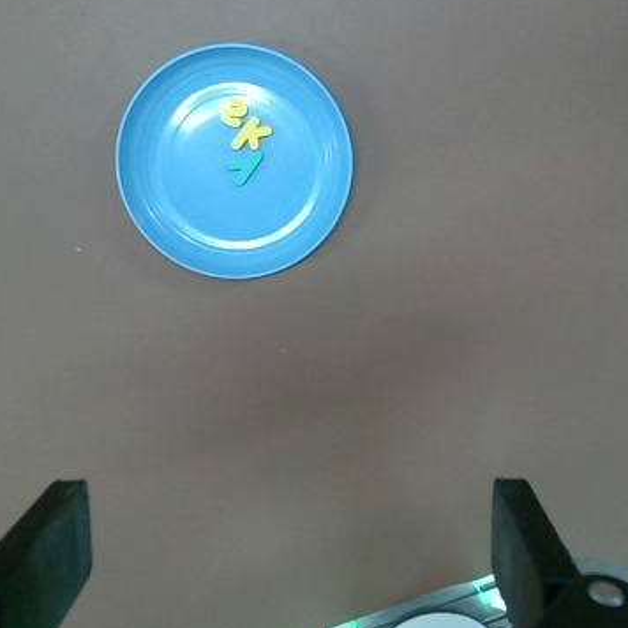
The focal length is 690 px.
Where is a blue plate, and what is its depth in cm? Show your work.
Pixel: (231, 143)
Edge pixels: (117, 161), (351, 161)
Size in pixels = 351 − 117 = 234 px
True size ≈ 19.7 cm
Depth = focal length × true size / size in pixels = 690 × 19.7 / 234 = 58.1 cm
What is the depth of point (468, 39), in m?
0.601
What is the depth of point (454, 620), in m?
0.671
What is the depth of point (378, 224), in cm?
61.9
